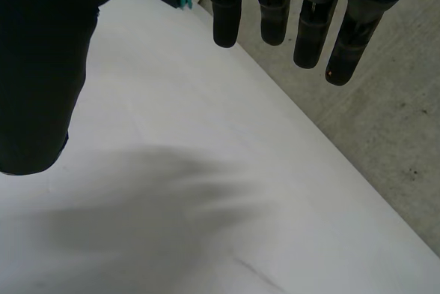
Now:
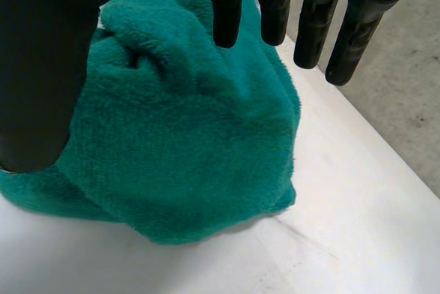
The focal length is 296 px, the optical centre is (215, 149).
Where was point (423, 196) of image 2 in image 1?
[422, 255]
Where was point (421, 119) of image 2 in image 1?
[415, 172]
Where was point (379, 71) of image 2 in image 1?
[370, 122]
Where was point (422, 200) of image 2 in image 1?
[422, 259]
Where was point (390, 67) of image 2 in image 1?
[380, 119]
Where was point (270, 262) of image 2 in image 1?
out of view
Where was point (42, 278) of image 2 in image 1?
out of view
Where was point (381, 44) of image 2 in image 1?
[370, 96]
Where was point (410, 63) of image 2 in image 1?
[400, 115]
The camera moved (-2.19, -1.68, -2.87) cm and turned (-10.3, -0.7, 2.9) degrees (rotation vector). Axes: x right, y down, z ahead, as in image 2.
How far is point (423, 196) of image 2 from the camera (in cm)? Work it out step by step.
Same point in image 1: (422, 255)
Lens distortion: small
With the camera's turn undone = (422, 255) rotated by (10.3, 0.7, -2.9) degrees = (422, 189)
Shift in y = 189 - 196 = -7 px, too small to triangulate
Estimated depth: about 51.8 cm
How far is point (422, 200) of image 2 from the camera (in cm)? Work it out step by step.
Same point in image 1: (422, 259)
Lens distortion: small
With the camera's turn undone = (422, 259) rotated by (10.3, 0.7, -2.9) degrees = (422, 192)
Shift in y = 192 - 200 = -8 px, too small to triangulate
Estimated depth: about 49.9 cm
